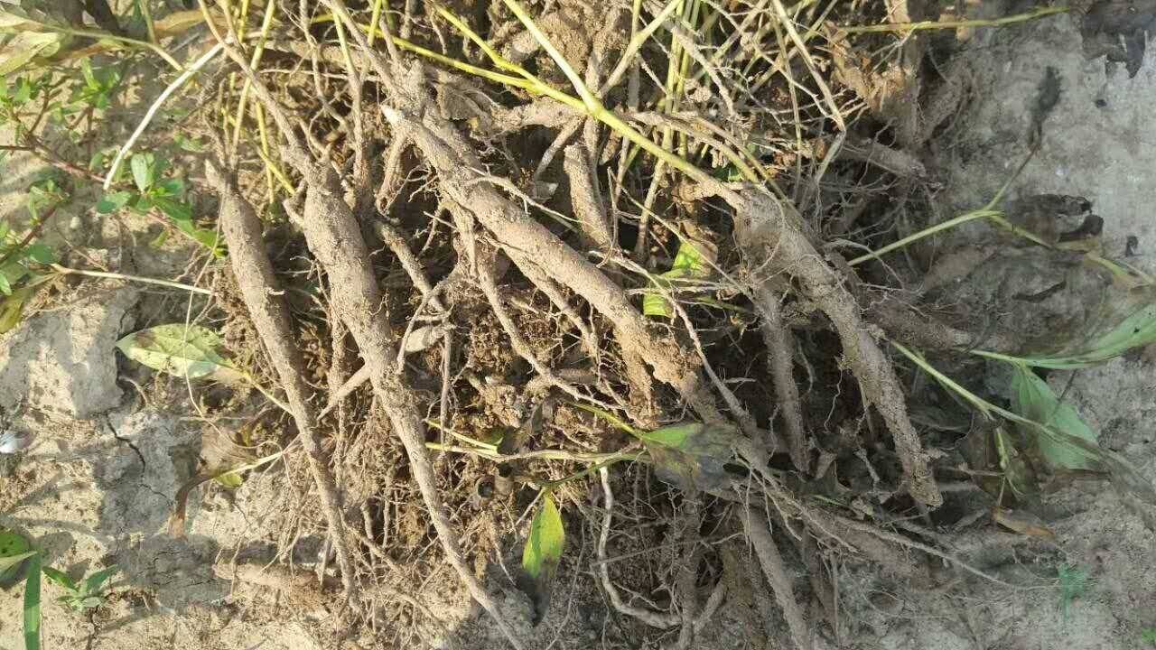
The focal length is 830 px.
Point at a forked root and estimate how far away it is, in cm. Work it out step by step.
Position in the image: (277, 348)
Endpoints: (215, 164), (354, 595)
Size in pixels = √((354 − 215)² + (595 − 164)²) = 453 px
Real size ≈ 21.0 cm
Distance = focal length × real size ÷ size in pixels = 830 × 21.0 ÷ 453 = 38.5 cm
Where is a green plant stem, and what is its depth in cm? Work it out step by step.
Position in the image: (128, 279)
Endpoints: (49, 265), (211, 292)
Size in pixels = √((211 − 49)² + (292 − 265)²) = 164 px
Real size ≈ 8.4 cm
Distance = focal length × real size ÷ size in pixels = 830 × 8.4 ÷ 164 = 42.5 cm
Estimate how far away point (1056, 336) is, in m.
0.394
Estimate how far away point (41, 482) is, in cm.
43.9
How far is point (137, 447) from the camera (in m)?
0.439
